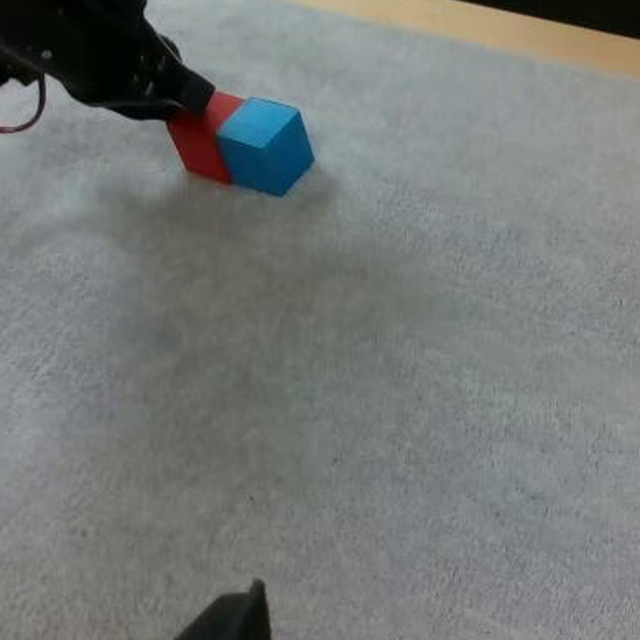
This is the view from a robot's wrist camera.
Query: Width of the small blue cube at [264, 143] please. (in cm) No need to be exact.
Result: I'd put it at 6 centimetres.
Query: please estimate depth for the small red cube at [193, 135]
(in cm) No need to be exact.
Result: I'd estimate 62 centimetres.
Query: What's the range from the camera to the small blue cube at [264, 143], in cm? No need to be exact.
Result: The camera is 60 centimetres from the small blue cube at [264, 143].
